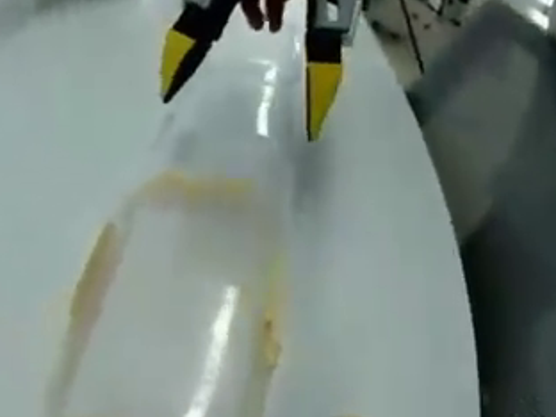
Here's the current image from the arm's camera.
Which of the spot at <494, 225> or the spot at <419, 392> is the shorter distance from the camera?
spot at <419, 392>
Which of the spot at <384, 161> or the spot at <294, 250> is the shorter distance from the camera?
spot at <294, 250>
How far would I have to move to get from the spot at <494, 225> to the spot at <419, 392> in a straight line (centimeters)? Digits only.
17.7
Depth-wise, the spot at <316, 408> or the spot at <145, 289>: which comes first?
spot at <316, 408>
Report the depth value at the spot at <451, 118>. [centimeters] Digits only.
40.0
